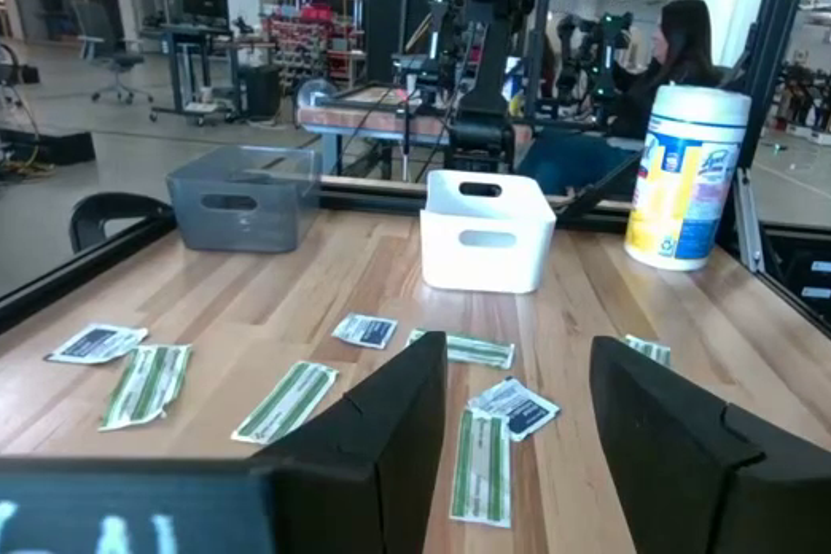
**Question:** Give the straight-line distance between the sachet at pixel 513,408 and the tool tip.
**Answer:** 274 millimetres

